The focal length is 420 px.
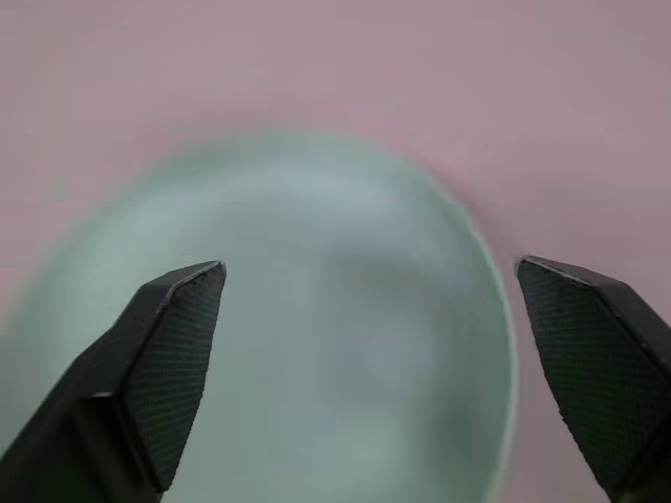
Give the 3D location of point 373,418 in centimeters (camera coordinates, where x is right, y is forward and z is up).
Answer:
(1.5, 15.0, -6.1)

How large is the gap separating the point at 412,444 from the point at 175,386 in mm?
97

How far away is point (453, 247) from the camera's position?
0.166 m

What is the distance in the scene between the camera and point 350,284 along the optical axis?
0.176 metres

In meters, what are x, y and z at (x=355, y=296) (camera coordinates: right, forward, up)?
(0.010, 0.173, -0.019)

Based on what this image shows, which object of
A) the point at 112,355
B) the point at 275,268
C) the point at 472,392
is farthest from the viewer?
the point at 275,268

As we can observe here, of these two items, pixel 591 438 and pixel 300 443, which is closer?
pixel 591 438

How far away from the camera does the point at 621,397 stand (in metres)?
0.066

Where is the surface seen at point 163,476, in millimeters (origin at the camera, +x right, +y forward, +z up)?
(-27, 67, -37)

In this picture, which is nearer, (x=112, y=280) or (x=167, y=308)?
(x=167, y=308)

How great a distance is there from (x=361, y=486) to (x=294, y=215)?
11.7 cm

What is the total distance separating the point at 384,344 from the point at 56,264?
0.564ft

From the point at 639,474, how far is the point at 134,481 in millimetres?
77

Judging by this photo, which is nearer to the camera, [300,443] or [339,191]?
[300,443]

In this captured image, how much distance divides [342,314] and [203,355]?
0.293 feet

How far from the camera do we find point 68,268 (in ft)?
0.685

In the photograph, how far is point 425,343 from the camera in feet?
0.516

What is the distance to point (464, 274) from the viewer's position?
160mm

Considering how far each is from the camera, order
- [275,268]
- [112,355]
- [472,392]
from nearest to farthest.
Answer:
1. [112,355]
2. [472,392]
3. [275,268]

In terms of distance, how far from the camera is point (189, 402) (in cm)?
7.8

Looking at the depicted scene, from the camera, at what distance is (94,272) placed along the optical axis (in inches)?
7.71

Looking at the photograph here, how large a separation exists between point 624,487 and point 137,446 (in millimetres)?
76

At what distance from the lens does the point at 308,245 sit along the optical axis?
0.621ft
